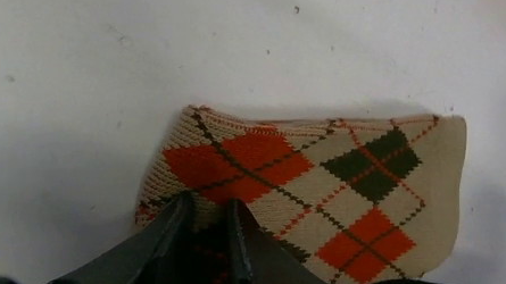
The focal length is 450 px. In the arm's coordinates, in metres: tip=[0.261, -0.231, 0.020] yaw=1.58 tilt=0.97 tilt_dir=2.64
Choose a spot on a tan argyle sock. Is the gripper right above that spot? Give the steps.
Tan argyle sock: at (356, 195)
Spot straight below the gripper: (204, 205)
Offset right in the picture ≈ 0.067 m
Offset up in the picture ≈ -0.003 m
Picture right, in the arm's axes = (cos(yaw), sin(yaw)) = (cos(1.58), sin(1.58)) = (-0.009, 1.000)
Picture up, in the arm's axes = (-sin(yaw), cos(yaw)) = (-1.000, -0.009)
Move = offset right · picture right + offset up · picture up = 0.067 · (-0.009, 1.000) + (-0.003) · (-1.000, -0.009) = (0.002, 0.067) m
Goal = tip + move = (0.261, -0.231) + (0.002, 0.067) = (0.263, -0.164) m
Distance to move = √(0.002² + 0.067²) = 0.067 m
Lined up (within 0.02 m)? 0.067 ≥ 0.02, so no
